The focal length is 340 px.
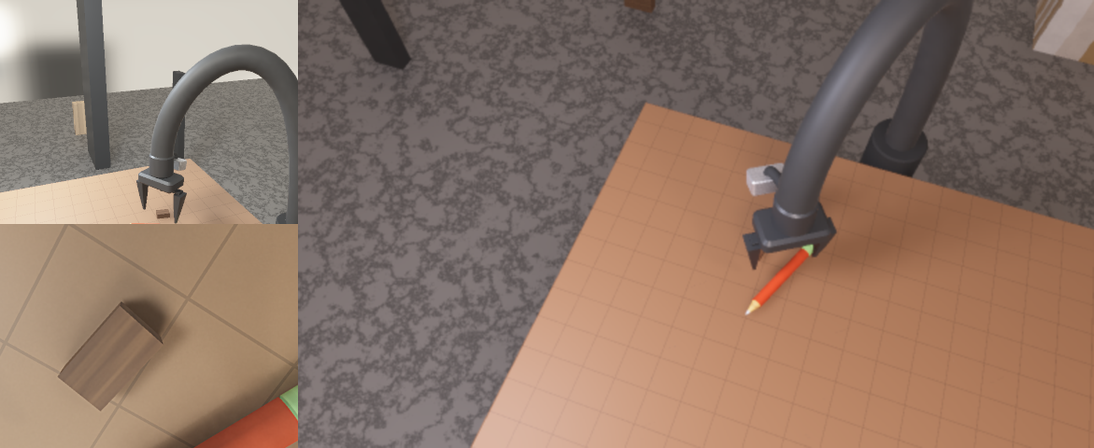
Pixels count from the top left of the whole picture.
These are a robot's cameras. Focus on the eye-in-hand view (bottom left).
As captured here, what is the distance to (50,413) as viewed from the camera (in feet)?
0.408

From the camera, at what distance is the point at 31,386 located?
0.122 meters

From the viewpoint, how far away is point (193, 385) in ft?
0.407

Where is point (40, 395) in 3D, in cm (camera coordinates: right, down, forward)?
(-4.0, 2.2, 12.3)

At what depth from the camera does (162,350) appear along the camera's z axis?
12.1 centimetres

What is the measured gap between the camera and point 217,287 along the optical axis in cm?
11.7

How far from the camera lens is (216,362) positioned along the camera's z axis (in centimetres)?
12.3

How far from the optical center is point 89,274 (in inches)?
4.49

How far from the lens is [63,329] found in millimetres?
118

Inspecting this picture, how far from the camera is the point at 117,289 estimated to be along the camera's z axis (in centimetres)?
11.6
